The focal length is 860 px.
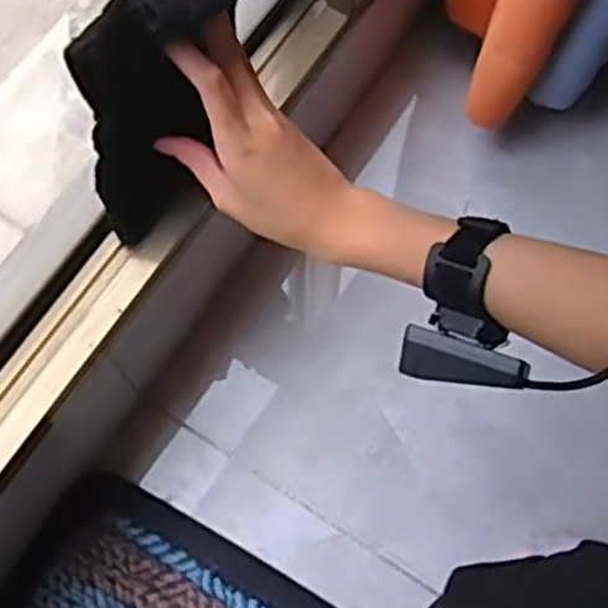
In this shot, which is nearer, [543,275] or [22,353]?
[543,275]

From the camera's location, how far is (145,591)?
2.093 ft

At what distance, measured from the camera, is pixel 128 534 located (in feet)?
2.118

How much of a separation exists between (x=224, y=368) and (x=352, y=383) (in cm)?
10.4

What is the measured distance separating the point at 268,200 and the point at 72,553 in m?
0.322

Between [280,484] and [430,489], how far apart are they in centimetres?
11.4

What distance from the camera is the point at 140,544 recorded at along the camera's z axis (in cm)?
64.5

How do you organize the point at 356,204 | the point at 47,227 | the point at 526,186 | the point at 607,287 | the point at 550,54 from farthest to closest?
the point at 526,186 → the point at 550,54 → the point at 47,227 → the point at 356,204 → the point at 607,287

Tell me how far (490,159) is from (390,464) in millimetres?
285

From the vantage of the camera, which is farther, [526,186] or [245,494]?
[526,186]

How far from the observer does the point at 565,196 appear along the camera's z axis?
75.6 centimetres

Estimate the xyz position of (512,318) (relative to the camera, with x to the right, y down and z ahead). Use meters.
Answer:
(0.109, 0.007, 0.448)

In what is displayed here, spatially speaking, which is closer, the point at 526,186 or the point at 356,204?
the point at 356,204

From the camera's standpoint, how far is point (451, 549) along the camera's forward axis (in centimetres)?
64.0

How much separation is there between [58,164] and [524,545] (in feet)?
1.398

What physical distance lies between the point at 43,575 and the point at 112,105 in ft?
1.201

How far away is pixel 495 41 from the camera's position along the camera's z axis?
2.051ft

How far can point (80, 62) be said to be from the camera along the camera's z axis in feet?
1.337

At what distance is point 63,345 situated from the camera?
1.739 ft

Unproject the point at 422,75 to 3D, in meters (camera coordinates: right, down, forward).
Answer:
(0.109, -0.208, 0.777)

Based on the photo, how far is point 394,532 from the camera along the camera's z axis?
64.8cm

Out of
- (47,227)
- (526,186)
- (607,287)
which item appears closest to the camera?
(607,287)

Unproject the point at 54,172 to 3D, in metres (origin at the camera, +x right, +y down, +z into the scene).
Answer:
(-0.163, -0.086, 0.572)
